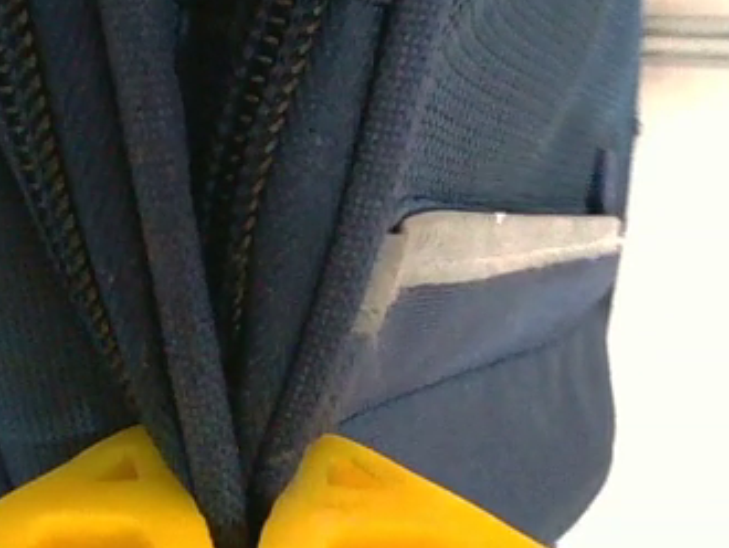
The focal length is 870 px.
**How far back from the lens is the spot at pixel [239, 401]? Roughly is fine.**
Its depth is about 8 centimetres.

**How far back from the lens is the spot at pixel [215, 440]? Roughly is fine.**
Its depth is about 8 centimetres.

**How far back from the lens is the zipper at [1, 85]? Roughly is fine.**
Its depth is about 7 centimetres.

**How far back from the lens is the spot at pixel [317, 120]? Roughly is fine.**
Its depth is about 7 centimetres.

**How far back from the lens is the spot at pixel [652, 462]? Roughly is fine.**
Its depth is about 73 centimetres.

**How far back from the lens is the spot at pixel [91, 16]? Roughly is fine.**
Its depth is about 7 centimetres.

